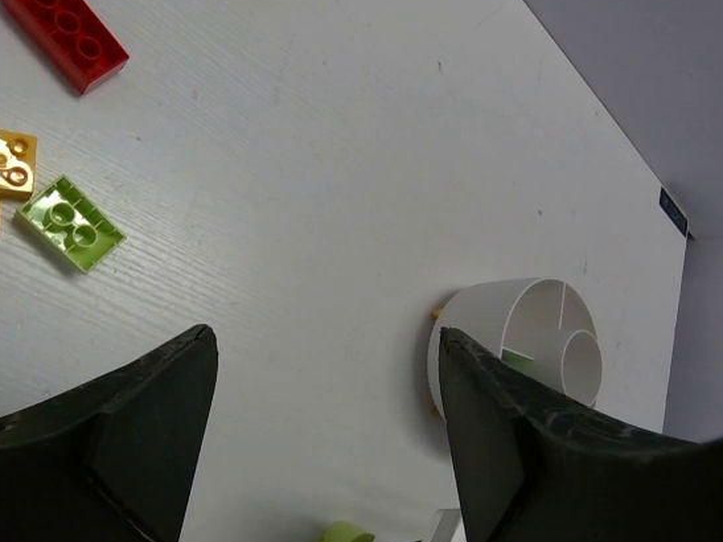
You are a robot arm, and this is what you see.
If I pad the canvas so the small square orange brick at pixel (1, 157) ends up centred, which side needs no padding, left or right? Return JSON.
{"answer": "right"}
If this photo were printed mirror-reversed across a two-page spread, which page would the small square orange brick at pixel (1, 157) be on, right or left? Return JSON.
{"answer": "right"}
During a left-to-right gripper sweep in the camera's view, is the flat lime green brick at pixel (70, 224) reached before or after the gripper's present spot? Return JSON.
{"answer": "before"}
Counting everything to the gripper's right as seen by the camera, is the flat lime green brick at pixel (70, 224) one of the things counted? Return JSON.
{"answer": "no"}
